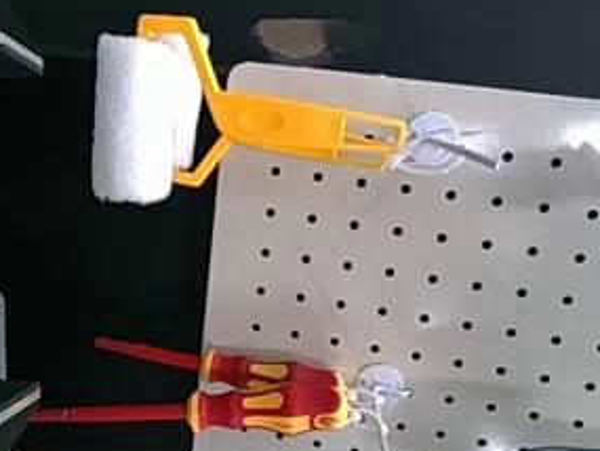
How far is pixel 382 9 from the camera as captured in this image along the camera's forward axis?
31.4 cm

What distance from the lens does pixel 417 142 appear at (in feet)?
0.957

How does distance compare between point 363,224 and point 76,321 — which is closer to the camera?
point 363,224

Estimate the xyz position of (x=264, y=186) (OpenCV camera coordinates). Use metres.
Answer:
(-0.026, -0.027, 0.316)

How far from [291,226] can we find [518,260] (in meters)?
0.152

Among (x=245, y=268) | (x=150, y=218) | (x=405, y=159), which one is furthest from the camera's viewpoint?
(x=150, y=218)

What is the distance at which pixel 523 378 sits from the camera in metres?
0.331

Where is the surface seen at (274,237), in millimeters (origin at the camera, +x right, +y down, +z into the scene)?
(-19, 8, 322)

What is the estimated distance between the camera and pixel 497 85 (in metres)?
0.314

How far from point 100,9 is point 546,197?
340 mm

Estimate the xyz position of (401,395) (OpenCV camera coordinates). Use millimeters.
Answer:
(72, 122, 334)

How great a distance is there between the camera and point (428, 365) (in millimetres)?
334

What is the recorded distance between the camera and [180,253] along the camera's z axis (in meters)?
0.359

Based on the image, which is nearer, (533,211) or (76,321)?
(533,211)

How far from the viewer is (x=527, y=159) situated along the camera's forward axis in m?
0.303

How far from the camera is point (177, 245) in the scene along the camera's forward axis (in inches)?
14.11

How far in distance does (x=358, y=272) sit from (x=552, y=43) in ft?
0.639

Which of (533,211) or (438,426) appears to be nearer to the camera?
(533,211)

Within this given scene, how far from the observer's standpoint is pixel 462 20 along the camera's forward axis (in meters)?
0.312

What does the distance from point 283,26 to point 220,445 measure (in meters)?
0.325

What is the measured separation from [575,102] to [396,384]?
0.219 m

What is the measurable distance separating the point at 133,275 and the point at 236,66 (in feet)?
0.618

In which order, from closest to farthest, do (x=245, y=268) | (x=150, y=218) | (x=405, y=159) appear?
(x=405, y=159), (x=245, y=268), (x=150, y=218)
